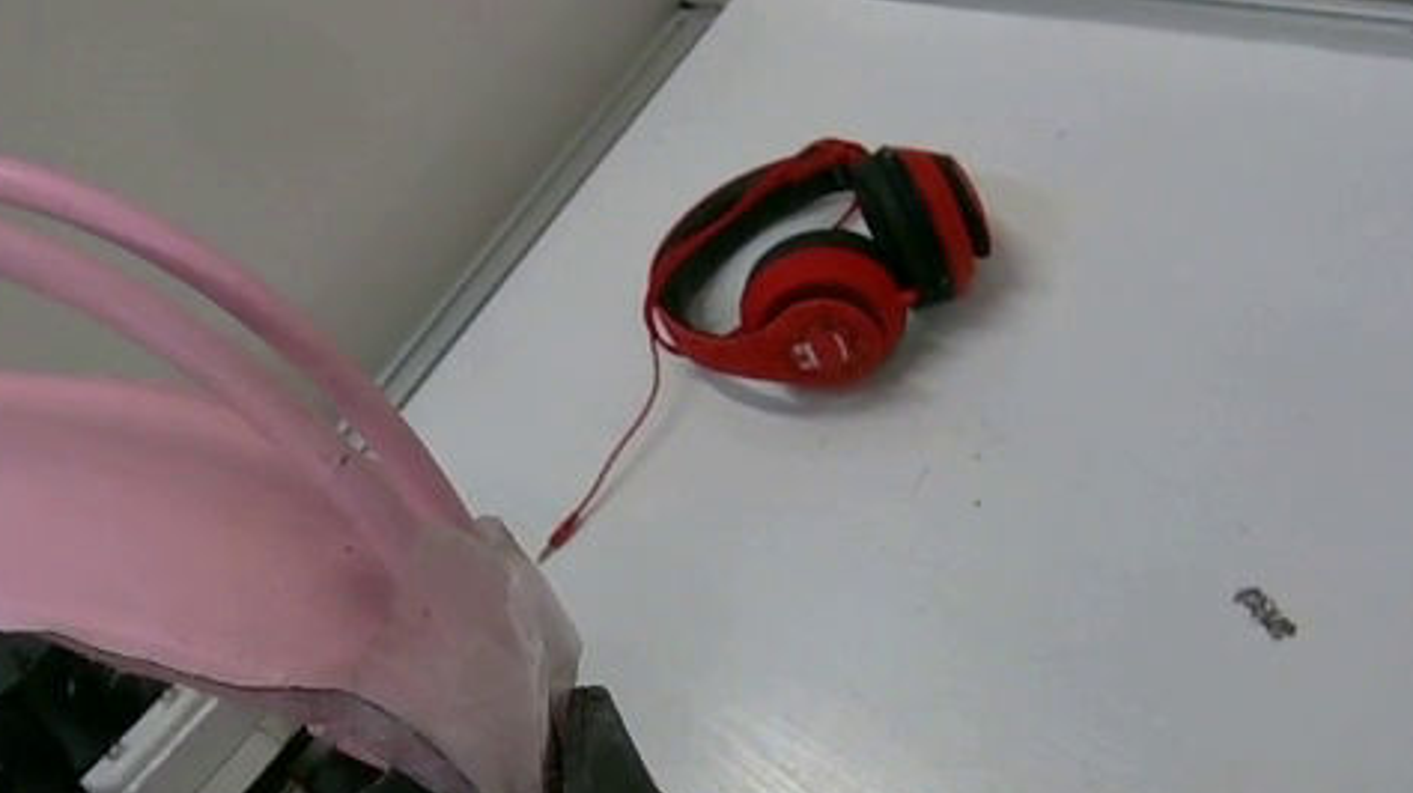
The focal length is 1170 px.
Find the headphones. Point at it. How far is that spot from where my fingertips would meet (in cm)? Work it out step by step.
Where the fingertips would meet: at (531, 711), depth ≈ 14.9 cm
Headphones: at (827, 302), depth ≈ 60.8 cm
Forward = object depth − fingertip depth = 60.8 − 14.9 = 45.9 cm
Right of the fingertips ≈ 13.5 cm
Down from the fingertips ≈ -15.3 cm
Straight-line distance = √(forward² + right² + down²) = √(45.9² + 13.5² + (-15.3)²) = 50.2 cm
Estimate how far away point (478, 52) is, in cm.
85.6
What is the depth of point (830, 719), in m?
0.577
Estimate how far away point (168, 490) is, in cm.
11.0
